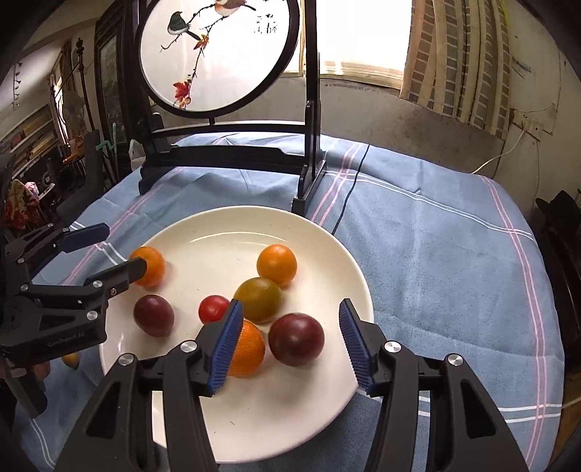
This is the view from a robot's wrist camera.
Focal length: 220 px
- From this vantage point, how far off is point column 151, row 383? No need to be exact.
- 0.06 m
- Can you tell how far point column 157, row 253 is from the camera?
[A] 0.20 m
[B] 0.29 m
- [A]
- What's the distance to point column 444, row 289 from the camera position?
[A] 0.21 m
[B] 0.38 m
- [A]
